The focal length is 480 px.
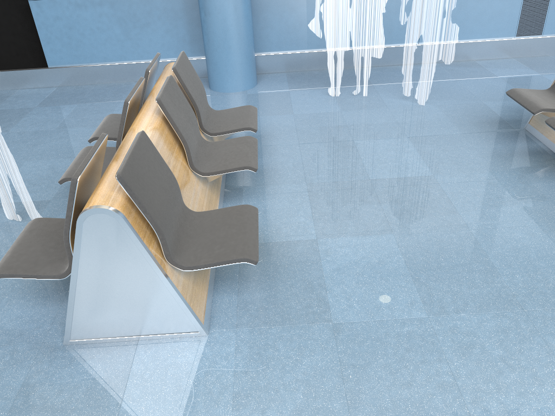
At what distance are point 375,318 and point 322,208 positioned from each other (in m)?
1.10

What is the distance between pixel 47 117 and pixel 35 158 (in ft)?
3.60

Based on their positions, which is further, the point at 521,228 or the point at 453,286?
the point at 521,228

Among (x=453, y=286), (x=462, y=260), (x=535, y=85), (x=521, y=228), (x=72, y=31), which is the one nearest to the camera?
(x=453, y=286)

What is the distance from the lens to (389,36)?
6.08m

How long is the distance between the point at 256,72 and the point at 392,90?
1.63m

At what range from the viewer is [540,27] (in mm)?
6427

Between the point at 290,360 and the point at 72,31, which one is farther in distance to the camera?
the point at 72,31

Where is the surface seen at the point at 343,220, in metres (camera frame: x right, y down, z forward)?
(0.45, 0.09, 3.25)

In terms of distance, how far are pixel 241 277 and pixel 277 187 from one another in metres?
1.07

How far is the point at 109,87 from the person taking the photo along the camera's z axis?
6.08 m

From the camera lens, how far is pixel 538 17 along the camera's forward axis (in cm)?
636

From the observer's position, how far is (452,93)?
17.2 feet

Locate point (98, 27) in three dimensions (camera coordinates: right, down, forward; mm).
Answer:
(-2195, -2215, 5889)

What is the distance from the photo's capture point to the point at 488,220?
124 inches

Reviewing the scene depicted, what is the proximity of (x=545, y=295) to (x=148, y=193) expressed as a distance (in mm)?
2106

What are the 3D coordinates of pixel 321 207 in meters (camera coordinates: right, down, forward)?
(0.31, 0.00, 3.40)

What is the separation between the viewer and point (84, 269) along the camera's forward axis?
2180 millimetres

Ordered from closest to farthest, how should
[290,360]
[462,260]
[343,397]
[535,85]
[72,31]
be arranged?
[343,397]
[290,360]
[462,260]
[535,85]
[72,31]

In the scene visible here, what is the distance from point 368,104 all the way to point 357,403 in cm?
365

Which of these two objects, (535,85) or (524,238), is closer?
(524,238)

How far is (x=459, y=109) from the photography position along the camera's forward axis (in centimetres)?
484

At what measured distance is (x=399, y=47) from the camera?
241 inches
